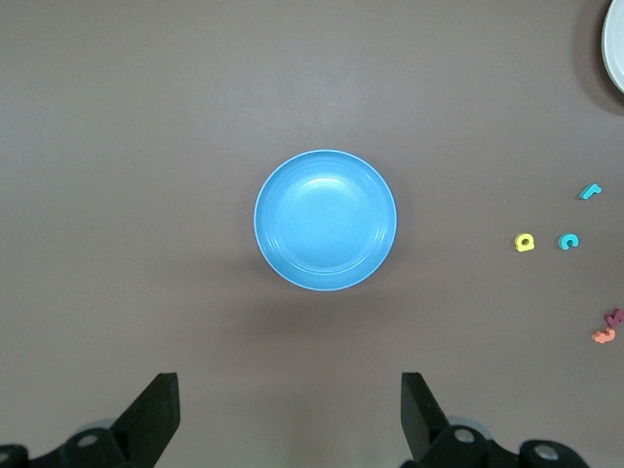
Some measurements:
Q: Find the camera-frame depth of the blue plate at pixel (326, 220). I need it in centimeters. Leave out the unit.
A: 54.1
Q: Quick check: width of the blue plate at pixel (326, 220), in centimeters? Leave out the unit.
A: 19.7
